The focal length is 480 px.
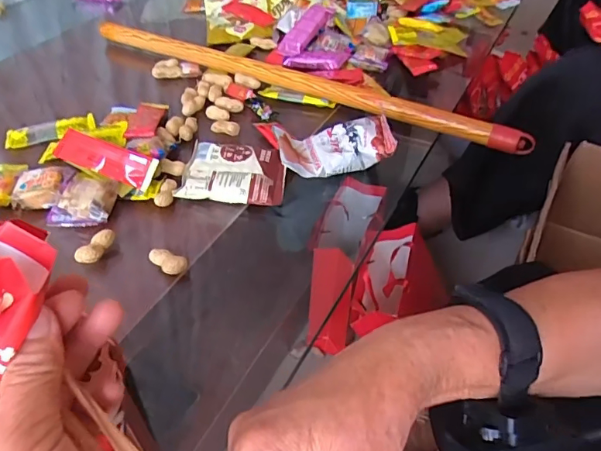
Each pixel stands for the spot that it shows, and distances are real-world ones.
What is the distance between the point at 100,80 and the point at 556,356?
1043 millimetres

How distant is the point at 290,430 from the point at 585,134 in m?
0.69

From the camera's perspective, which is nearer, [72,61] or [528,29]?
[72,61]

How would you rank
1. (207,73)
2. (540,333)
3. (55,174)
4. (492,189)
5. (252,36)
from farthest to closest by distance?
(492,189) > (252,36) > (207,73) > (55,174) > (540,333)

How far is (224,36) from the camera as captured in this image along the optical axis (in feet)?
2.37

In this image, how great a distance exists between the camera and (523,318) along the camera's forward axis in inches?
10.50

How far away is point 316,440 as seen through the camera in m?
0.21

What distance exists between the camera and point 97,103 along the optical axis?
1078 millimetres

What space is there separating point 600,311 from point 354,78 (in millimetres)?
432

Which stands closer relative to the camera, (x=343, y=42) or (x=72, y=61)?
(x=343, y=42)

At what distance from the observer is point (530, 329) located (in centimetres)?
26.4

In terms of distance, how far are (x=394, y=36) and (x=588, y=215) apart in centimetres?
39.2

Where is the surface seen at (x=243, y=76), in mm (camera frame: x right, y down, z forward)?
(-74, -192, 622)

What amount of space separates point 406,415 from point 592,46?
669mm

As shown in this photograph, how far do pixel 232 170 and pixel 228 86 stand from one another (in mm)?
172

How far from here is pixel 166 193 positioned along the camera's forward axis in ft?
1.54

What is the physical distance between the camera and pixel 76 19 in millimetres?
914

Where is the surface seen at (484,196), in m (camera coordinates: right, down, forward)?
(0.315, -0.050, 0.829)

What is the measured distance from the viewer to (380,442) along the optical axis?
20.9 centimetres

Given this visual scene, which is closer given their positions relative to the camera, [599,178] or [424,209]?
[599,178]

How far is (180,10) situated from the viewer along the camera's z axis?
798 mm

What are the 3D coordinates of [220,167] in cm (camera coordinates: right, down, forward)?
(-8.1, -5.8, 48.8)

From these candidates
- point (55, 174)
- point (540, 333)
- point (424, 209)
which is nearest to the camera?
point (540, 333)
